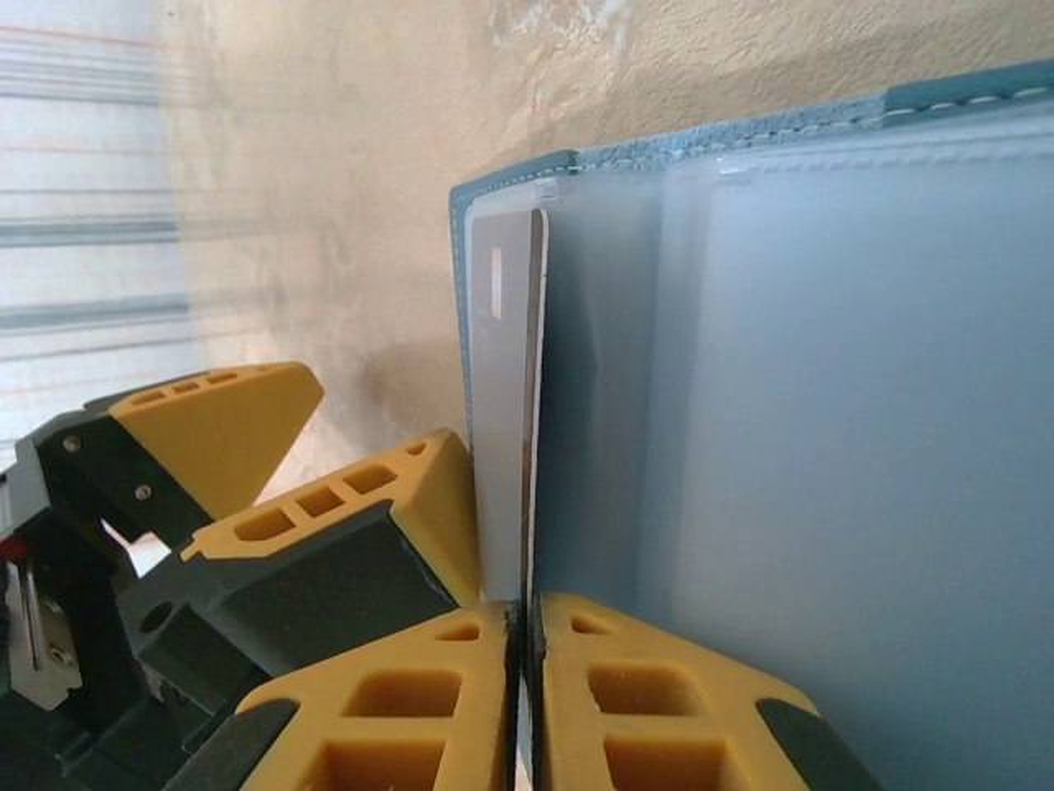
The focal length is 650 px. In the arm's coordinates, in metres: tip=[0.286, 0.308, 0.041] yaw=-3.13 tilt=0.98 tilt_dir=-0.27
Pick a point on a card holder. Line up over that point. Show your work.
Card holder: pixel (824, 412)
Going straight down, the gripper lands at: (647, 577)
Offset right in the picture ≈ 0.025 m
Offset up in the picture ≈ 0.034 m
Picture right, in the arm's axes = (cos(yaw), sin(yaw)) = (cos(-3.13), sin(-3.13)) = (-1.000, -0.012)
Picture up, in the arm's axes = (-sin(yaw), cos(yaw)) = (0.012, -1.000)
Move = offset right × picture right + offset up × picture up = 0.025 × (-1.000, -0.012) + 0.034 × (0.012, -1.000) = (-0.025, -0.034) m
Target = tip + move = (0.286, 0.308) + (-0.025, -0.034) = (0.261, 0.274) m
Length of the move = √((-0.025)² + (-0.034)²) = 0.042 m
Lined up before the move (within 0.02 m)? 0.042 ≥ 0.02, so no
